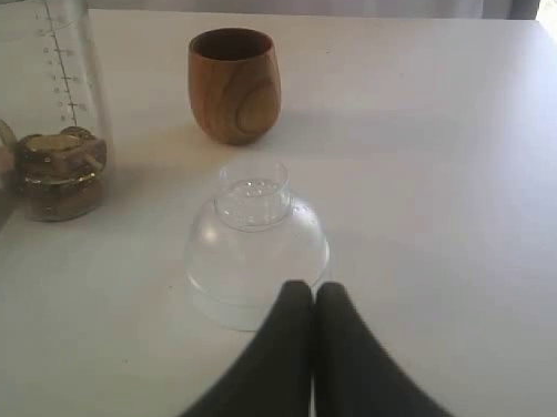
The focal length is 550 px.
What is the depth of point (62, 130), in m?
0.339
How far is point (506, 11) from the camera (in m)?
0.801
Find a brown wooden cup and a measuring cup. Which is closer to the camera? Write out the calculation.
Brown wooden cup: pixel (234, 83), depth ≈ 40.6 cm
Measuring cup: pixel (37, 71), depth ≈ 31.0 cm
Depths: 31.0 < 40.6
Answer: measuring cup
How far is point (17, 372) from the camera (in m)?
0.278
